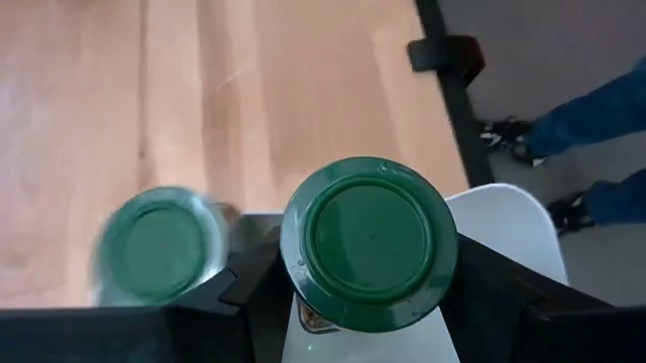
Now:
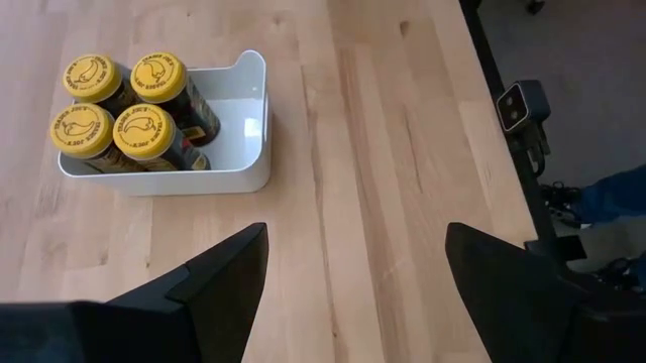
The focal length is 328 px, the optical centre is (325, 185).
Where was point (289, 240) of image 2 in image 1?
[96, 49]
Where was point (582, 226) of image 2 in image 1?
[535, 162]
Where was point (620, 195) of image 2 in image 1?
[570, 118]
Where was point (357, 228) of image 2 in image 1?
[190, 34]
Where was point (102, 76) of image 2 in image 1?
out of view
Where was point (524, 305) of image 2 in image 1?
on the gripper
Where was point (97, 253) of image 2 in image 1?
out of view
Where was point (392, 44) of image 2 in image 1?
out of view
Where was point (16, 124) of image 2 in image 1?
out of view
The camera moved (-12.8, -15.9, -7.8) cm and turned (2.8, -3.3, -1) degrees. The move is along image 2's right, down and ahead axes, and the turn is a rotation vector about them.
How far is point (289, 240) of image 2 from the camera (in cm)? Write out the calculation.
Match in image 1: (96, 49)
Lens distortion: small
Corrected for the turn = (96, 49) rotated by (-2.8, 3.3, 1) degrees = (129, 68)
Disparity in y = 68 - 240 = -172 px
Pixels from centre = 68 - 185 = -117 px
Depth = (focal length × move down - pixels from centre × move ahead) / disparity = (328 × (-15.9) - (-117) × (-7.8)) / (-172) = (-5215.2 - 912.6) / (-172) = -6127.8 / (-172) = 35.6 cm
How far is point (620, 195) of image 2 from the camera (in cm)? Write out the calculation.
Match in image 1: (570, 118)
Lens distortion: small
Corrected for the turn = (570, 118) rotated by (-2.8, 3.3, 1) degrees = (600, 136)
Disparity in y = 136 - 195 = -59 px
Pixels from centre = 136 - 185 = -49 px
Depth = (focal length × move down - pixels from centre × move ahead) / disparity = (328 × (-15.9) - (-49) × (-7.8)) / (-59) = (-5215.2 - 382.2) / (-59) = -5597.4 / (-59) = 94.9 cm
